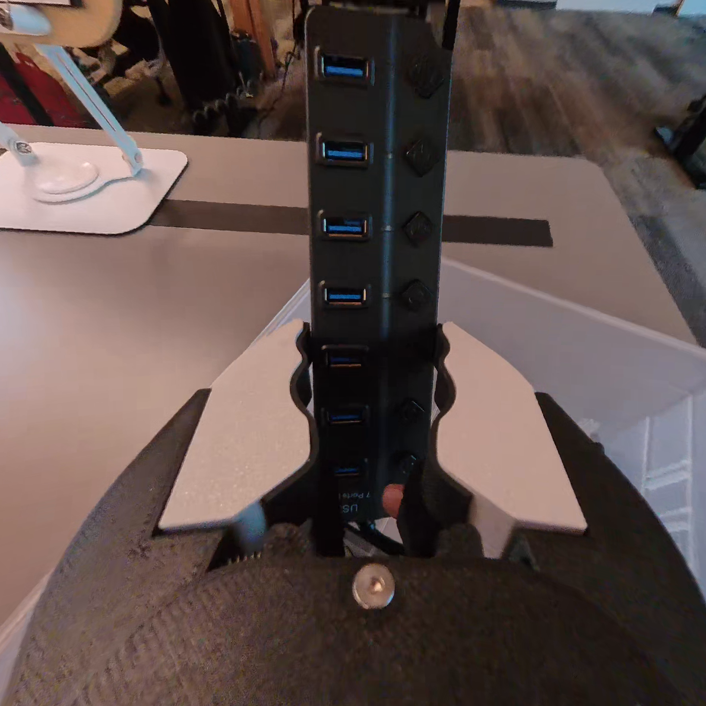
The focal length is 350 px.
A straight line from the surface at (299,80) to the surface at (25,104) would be 153.2 cm long.
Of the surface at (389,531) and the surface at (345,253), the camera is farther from the surface at (389,531).
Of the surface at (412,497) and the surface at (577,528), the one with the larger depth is the surface at (412,497).
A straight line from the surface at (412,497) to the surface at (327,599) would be 9.1 cm long.
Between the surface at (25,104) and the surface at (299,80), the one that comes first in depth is the surface at (25,104).
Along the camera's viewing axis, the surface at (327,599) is 4.9 cm out.
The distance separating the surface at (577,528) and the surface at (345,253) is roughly 9.6 cm.
